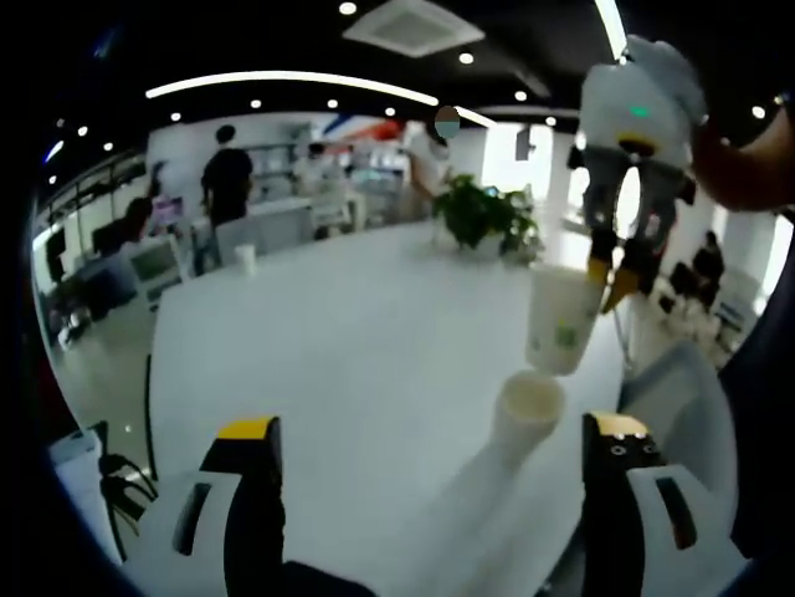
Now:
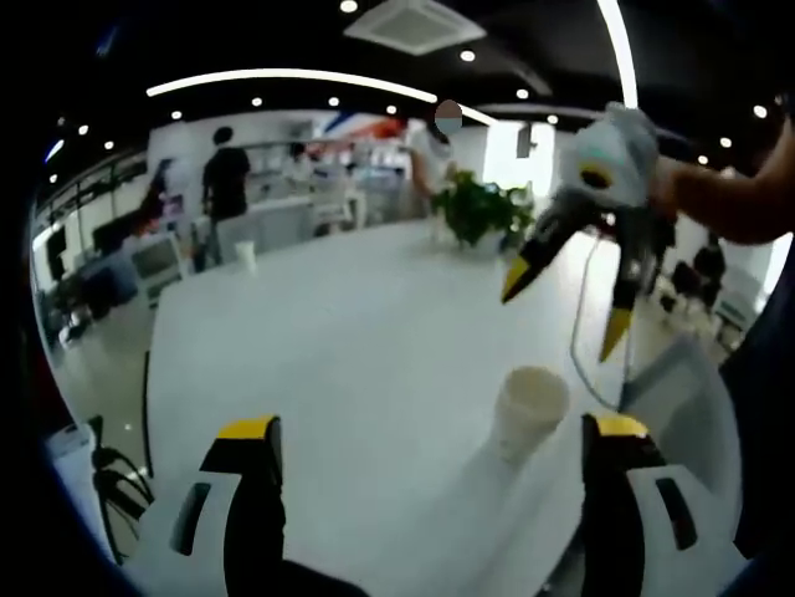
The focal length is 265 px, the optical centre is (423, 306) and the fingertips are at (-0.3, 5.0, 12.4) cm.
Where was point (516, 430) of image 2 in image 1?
[513, 435]
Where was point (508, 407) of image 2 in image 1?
[506, 412]
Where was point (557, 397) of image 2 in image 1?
[553, 402]
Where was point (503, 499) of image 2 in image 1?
[501, 501]
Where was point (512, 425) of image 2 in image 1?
[509, 430]
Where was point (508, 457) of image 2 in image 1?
[506, 460]
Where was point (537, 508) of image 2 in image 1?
[535, 508]
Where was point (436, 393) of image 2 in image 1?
[435, 398]
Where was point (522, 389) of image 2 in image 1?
[518, 395]
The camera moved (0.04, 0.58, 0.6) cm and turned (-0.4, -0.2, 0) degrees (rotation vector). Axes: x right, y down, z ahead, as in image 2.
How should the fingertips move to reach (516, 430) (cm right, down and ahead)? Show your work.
Match in image 1: (513, 435)
Lens distortion: too large to triangulate
Depth ≈ 22.4 cm
Right of the camera ≈ 8.9 cm
Down from the camera ≈ 11.9 cm
Offset = (right, down, depth) - fingertips = (8.9, 11.9, 22.4) - (-0.3, 5.0, 12.4) = (9.2, 6.9, 10.0) cm
If I closed now, would that point be between the fingertips? no
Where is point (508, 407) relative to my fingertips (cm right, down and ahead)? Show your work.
Match in image 1: (506, 412)
Lens distortion: small
With the camera's turn undone = (506, 412) rotated by (0.4, 0.2, 0) degrees = (507, 410)
Shift in y = 410 - 407 = 3 px, too small to triangulate
Depth ≈ 22.4 cm
Right of the camera ≈ 7.8 cm
Down from the camera ≈ 9.3 cm
Offset = (right, down, depth) - fingertips = (7.8, 9.3, 22.4) - (-0.3, 5.0, 12.4) = (8.1, 4.3, 10.0) cm
If I closed now, would that point be between the fingertips? no
